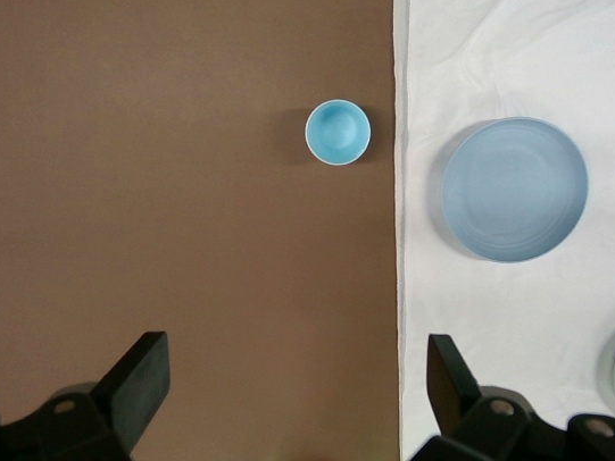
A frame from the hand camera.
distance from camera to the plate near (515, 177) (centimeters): 59.5
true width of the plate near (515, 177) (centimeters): 19.3
